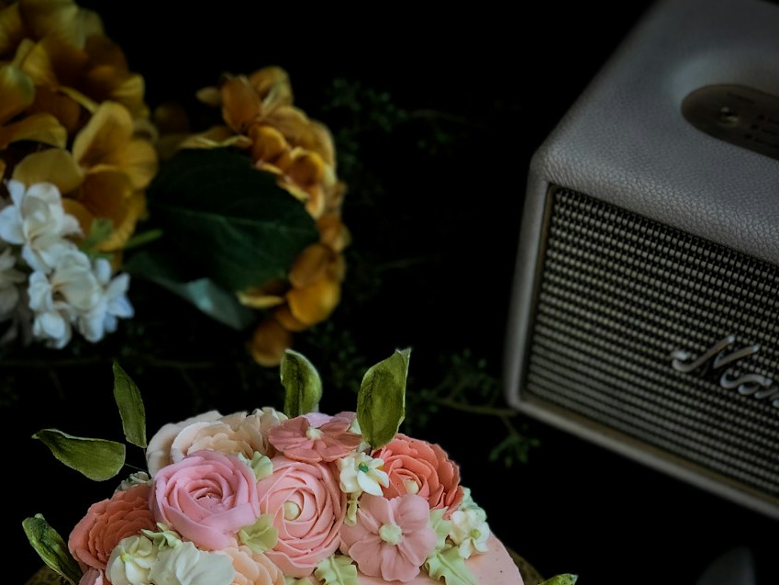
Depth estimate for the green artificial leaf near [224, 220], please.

88 cm

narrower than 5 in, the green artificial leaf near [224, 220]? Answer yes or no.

yes

